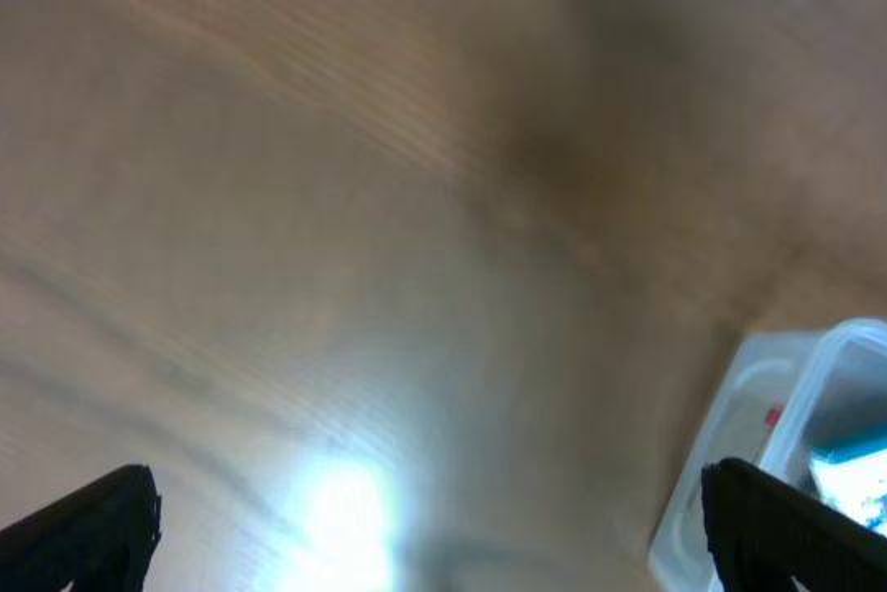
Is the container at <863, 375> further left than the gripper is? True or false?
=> false
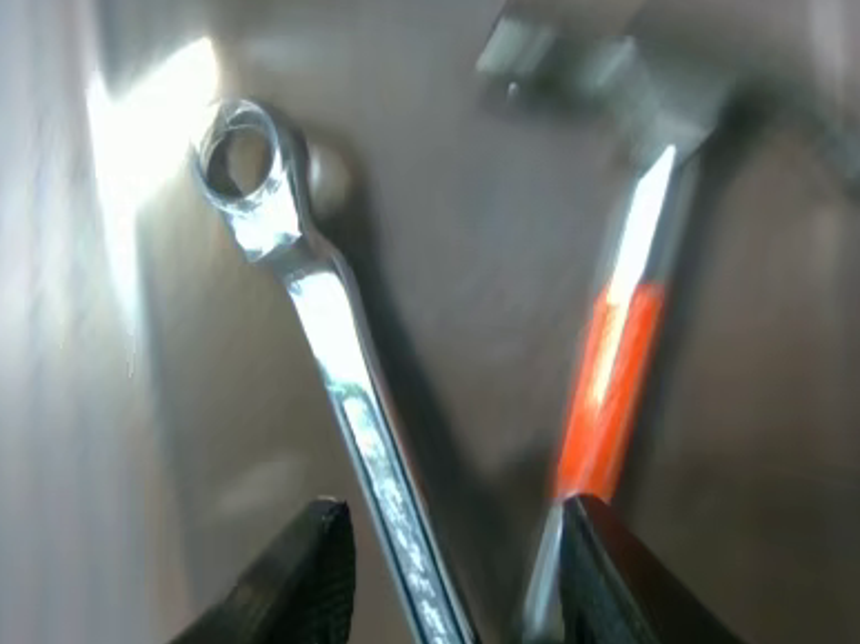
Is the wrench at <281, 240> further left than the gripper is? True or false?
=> true
